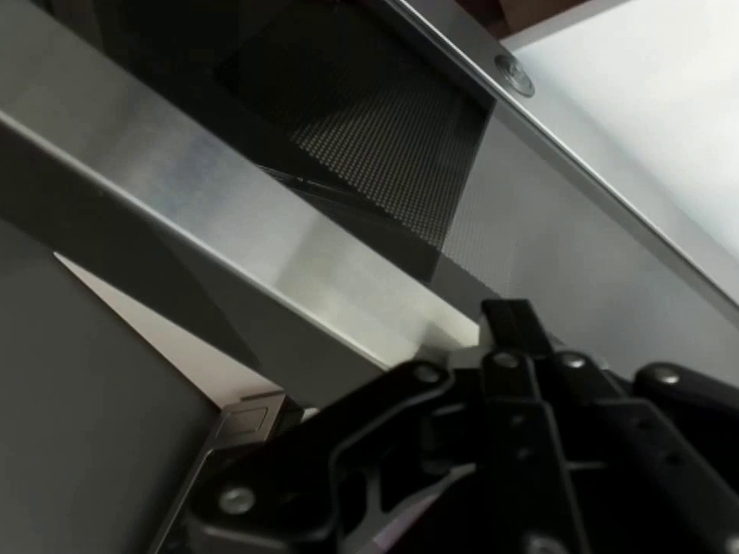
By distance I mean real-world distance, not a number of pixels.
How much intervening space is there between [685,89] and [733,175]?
7.9 centimetres

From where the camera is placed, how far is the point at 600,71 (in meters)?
0.372

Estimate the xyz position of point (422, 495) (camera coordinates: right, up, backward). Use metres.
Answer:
(0.011, -0.046, -0.118)

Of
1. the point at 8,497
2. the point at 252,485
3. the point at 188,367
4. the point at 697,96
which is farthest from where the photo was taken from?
the point at 188,367

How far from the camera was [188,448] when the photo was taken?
0.728 metres

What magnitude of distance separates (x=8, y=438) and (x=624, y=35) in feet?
2.060

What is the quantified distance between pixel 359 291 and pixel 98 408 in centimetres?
58.5

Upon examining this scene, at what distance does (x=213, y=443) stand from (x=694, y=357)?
0.537m

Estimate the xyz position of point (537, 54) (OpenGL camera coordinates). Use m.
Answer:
(0.114, 0.150, -0.376)

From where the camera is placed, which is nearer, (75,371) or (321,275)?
(321,275)

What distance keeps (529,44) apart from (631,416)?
0.338 meters

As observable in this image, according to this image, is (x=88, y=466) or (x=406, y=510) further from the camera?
(x=88, y=466)

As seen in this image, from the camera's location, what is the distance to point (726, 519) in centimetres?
7.0

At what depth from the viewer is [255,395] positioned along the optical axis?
726 mm

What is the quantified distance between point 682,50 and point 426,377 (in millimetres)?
343

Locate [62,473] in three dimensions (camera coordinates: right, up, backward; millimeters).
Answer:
(-311, -200, -594)

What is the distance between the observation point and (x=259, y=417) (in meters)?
0.666

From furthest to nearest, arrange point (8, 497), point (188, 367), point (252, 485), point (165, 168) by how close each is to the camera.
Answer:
point (188, 367)
point (8, 497)
point (165, 168)
point (252, 485)

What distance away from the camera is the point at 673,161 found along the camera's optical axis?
0.399 metres

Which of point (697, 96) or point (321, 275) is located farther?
point (697, 96)

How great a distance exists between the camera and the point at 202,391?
0.753 m

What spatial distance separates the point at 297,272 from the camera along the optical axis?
0.147 metres

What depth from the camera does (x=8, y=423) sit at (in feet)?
1.846
